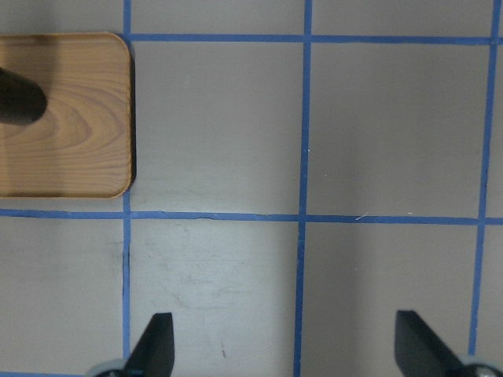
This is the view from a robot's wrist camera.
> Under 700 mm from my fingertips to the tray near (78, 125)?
yes
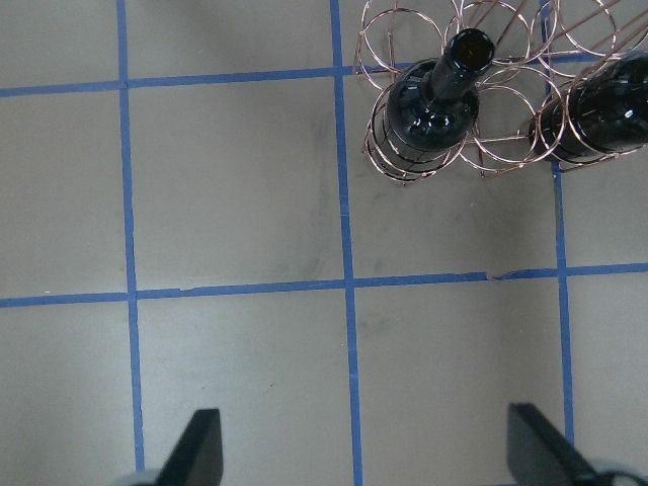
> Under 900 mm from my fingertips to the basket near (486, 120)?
yes
